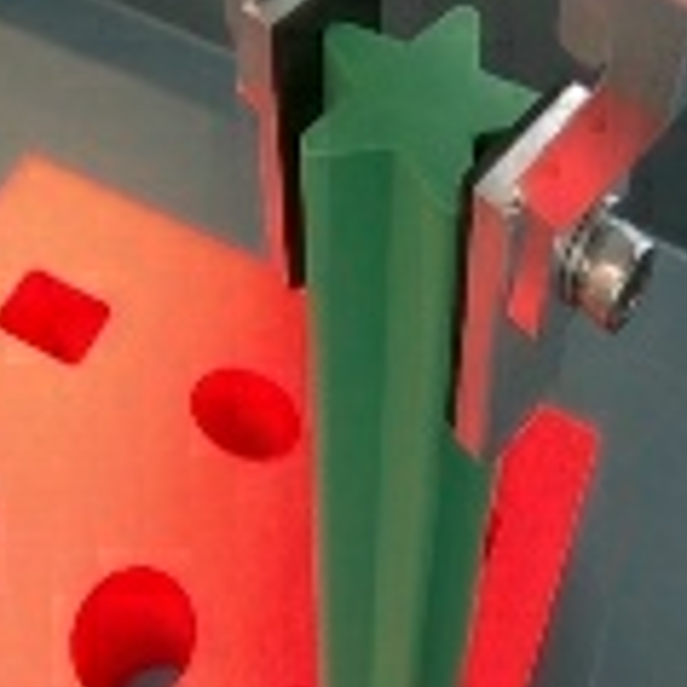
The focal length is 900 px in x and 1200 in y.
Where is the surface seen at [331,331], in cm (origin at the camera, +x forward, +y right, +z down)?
(13.9, -0.2, -0.1)

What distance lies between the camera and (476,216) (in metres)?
0.111

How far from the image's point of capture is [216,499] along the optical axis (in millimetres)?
280

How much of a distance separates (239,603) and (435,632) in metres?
0.092

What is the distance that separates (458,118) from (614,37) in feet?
0.097

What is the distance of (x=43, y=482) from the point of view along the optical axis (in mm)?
281

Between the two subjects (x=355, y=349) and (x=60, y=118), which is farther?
(x=60, y=118)

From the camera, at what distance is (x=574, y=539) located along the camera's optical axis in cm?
33.6

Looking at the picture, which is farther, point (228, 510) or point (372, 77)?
point (228, 510)

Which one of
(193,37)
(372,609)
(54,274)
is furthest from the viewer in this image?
(193,37)

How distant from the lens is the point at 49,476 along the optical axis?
282 millimetres

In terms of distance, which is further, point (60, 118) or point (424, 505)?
point (60, 118)

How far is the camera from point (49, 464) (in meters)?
0.284

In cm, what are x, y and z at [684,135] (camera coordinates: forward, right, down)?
(39.1, 14.5, -6.5)

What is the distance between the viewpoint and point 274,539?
10.76 inches

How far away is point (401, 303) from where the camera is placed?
0.134m

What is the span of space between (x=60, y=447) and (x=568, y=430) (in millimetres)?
166

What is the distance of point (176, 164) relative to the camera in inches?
17.17

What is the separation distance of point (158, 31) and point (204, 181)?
0.091m

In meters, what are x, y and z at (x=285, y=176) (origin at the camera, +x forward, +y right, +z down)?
(0.139, -0.009, -0.018)

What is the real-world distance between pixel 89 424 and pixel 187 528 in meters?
0.045

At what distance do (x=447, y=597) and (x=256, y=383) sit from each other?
0.465 ft

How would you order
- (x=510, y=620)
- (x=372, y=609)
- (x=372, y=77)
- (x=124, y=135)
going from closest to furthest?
(x=372, y=77)
(x=372, y=609)
(x=510, y=620)
(x=124, y=135)
